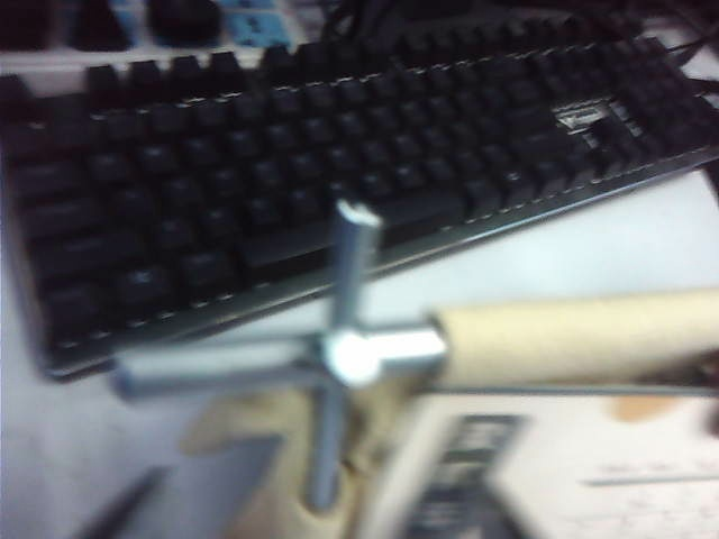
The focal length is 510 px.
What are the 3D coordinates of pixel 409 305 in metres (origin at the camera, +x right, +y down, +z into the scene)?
(0.020, 0.017, 0.246)

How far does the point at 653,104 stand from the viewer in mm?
323

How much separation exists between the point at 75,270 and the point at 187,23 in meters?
0.153

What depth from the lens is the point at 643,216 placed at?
326mm

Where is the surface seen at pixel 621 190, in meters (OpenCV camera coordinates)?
(0.149, -0.048, 0.302)

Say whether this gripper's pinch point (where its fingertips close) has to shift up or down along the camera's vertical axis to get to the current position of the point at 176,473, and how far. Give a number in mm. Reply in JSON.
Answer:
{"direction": "down", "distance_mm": 33}

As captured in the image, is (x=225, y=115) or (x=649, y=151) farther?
(x=649, y=151)

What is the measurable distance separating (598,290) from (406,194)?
127mm

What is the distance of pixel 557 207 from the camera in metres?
0.277

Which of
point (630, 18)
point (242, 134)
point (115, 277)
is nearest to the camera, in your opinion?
point (115, 277)

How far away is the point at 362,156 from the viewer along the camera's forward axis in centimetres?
23.5

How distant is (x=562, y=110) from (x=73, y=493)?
11.83 inches

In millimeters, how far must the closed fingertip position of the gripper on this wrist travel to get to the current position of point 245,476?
104

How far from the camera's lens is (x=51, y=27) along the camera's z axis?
0.246m

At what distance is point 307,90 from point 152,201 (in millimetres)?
91

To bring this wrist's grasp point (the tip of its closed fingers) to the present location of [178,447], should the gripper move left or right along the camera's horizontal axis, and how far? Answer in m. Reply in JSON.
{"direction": "left", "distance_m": 0.059}

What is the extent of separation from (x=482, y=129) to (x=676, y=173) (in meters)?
0.150

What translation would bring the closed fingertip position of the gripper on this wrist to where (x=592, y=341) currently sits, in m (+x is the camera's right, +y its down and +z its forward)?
(0.060, -0.022, 0.022)

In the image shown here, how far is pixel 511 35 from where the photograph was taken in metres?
0.310

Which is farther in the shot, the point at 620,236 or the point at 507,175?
the point at 620,236

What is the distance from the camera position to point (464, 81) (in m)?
0.279

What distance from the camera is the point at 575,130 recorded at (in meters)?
0.298

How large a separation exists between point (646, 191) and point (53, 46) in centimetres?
35.2

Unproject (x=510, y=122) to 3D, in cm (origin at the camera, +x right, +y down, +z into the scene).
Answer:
(7.6, -8.0, 27.5)

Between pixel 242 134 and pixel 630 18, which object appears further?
pixel 630 18

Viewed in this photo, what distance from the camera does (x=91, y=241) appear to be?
0.603ft

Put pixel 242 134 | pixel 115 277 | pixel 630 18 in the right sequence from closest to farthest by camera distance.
1. pixel 115 277
2. pixel 242 134
3. pixel 630 18
